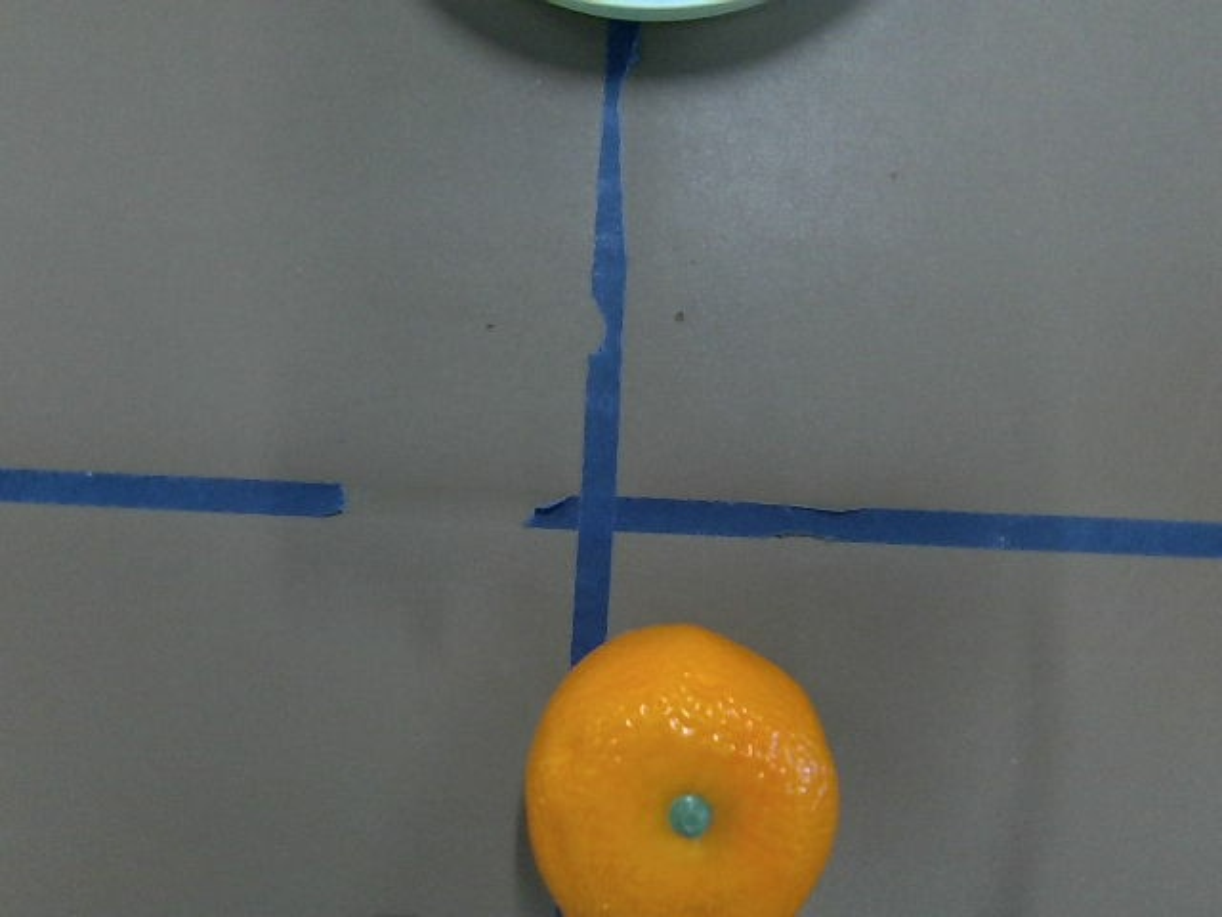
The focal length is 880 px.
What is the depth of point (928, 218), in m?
0.253
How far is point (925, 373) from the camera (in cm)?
24.9
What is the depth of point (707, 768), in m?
0.188
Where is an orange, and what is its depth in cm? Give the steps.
Position in the image: (684, 797)
Endpoints: (527, 770), (833, 770)
Apparent size = 833 - 527 = 306 px
True size: about 6.8 cm
Distance = focal length * true size / apparent size = 880 * 6.8 / 306 = 19.6 cm
